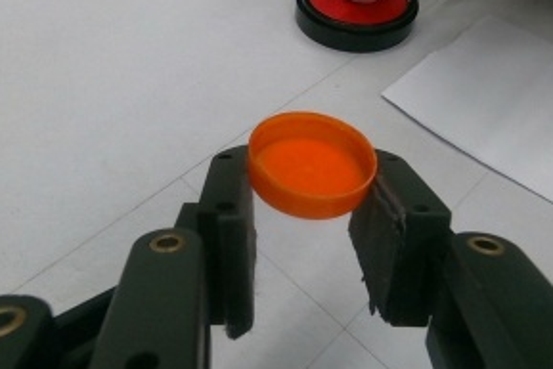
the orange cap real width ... 3.1 centimeters.
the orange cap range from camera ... 10.7 centimeters.
